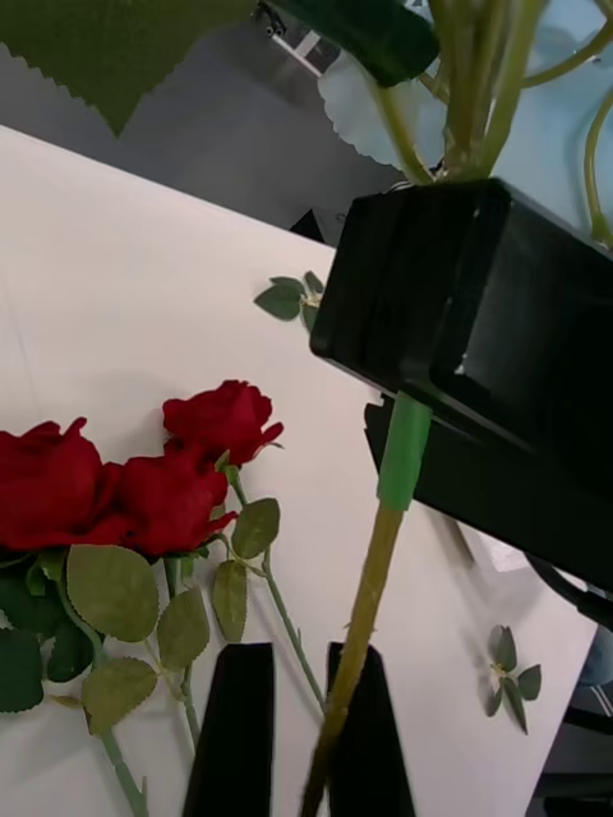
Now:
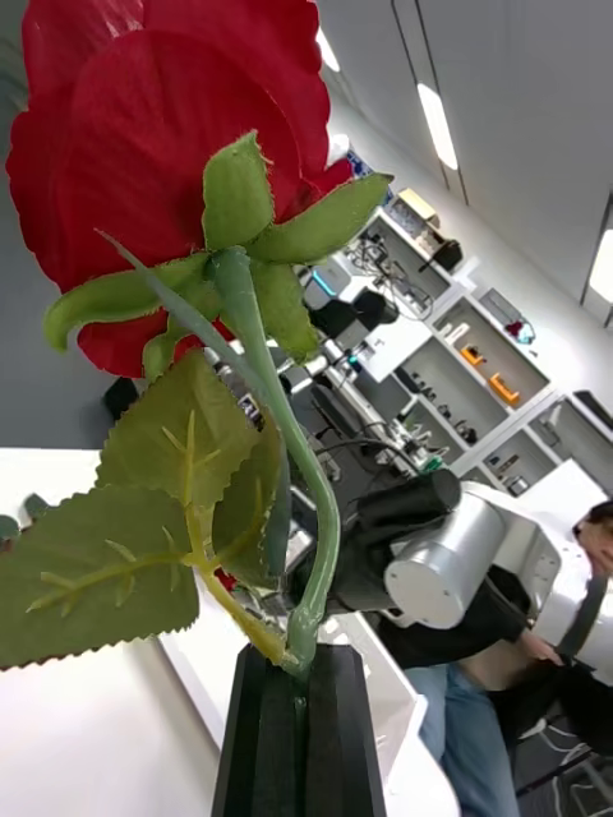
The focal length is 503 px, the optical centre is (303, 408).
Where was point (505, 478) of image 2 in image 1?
out of view
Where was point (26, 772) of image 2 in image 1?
[329, 453]
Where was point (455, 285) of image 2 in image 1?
out of view
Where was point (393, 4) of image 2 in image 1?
out of view
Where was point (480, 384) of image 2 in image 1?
out of view
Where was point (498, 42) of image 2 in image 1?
out of view
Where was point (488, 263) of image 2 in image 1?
out of view
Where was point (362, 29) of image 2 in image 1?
out of view
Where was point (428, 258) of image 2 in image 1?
out of view
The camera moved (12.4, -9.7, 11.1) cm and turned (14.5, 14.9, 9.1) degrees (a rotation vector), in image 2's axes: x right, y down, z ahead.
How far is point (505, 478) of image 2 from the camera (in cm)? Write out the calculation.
Match in image 1: out of view, so can't triangulate
Depth ~ 514.9 cm
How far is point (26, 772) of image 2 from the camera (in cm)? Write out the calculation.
Match in image 1: (329, 453)
Lens distortion: too large to triangulate
Depth ~ 38.0 cm
